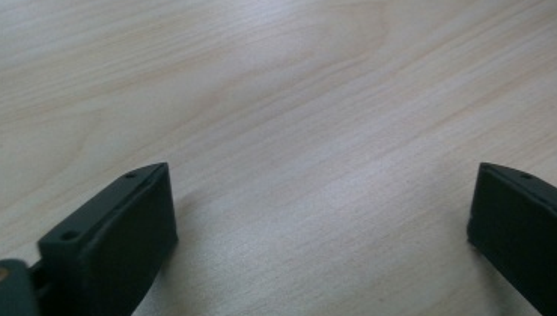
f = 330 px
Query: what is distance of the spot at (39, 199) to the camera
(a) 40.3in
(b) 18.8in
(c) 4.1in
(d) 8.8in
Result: c
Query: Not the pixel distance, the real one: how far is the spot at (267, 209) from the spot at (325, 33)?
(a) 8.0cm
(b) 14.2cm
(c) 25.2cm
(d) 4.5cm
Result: a
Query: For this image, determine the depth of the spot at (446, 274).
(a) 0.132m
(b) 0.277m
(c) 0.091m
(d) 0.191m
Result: c
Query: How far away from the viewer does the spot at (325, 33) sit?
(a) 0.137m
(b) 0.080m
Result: a
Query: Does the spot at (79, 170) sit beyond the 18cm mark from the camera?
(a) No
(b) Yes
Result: a
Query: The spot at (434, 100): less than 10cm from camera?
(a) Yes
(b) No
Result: b
